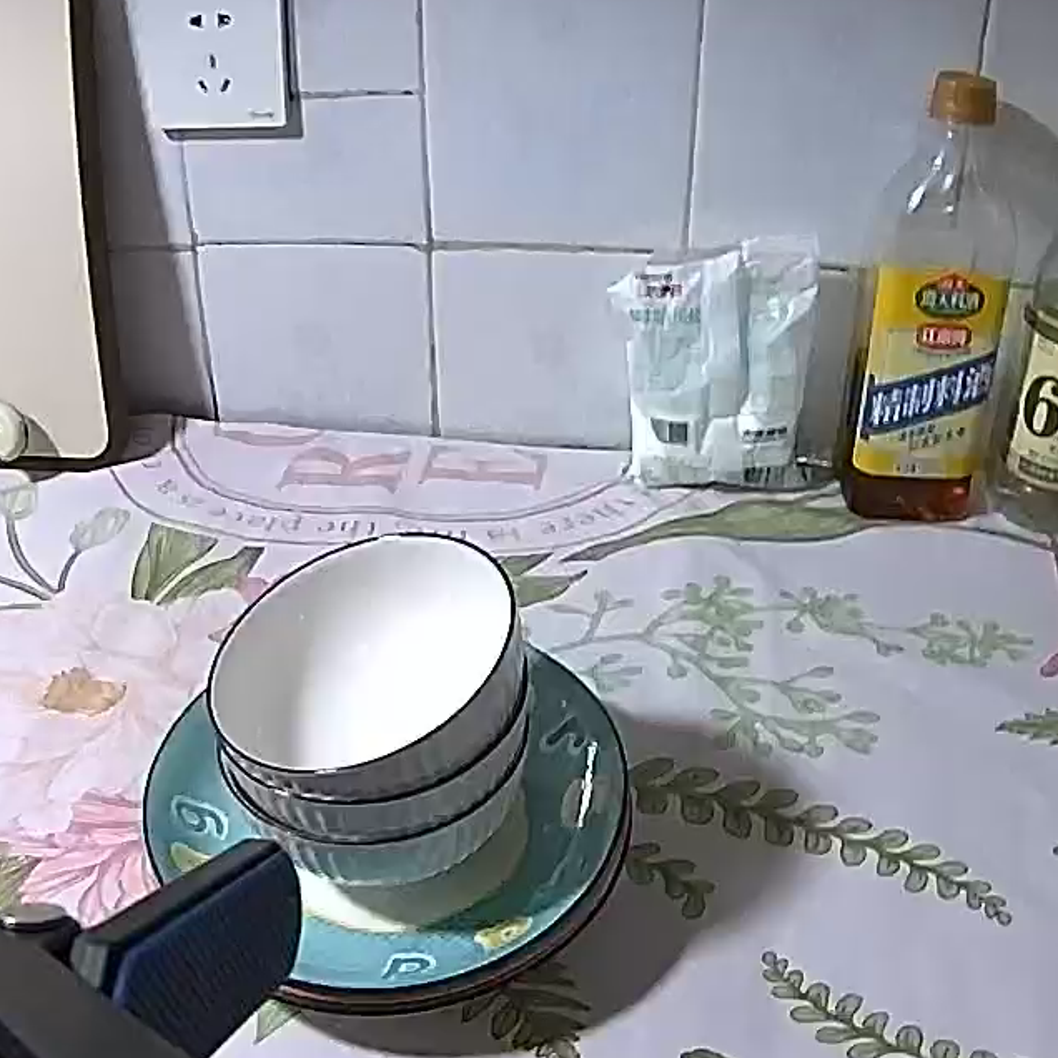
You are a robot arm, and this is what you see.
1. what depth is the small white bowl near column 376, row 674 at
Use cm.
approx. 46.8 centimeters
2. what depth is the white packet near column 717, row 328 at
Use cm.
approx. 69.8 centimeters
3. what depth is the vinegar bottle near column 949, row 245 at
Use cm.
approx. 64.9 centimeters
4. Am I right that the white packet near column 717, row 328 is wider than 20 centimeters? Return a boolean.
false
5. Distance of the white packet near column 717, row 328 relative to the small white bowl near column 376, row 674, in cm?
approx. 32.1 centimeters
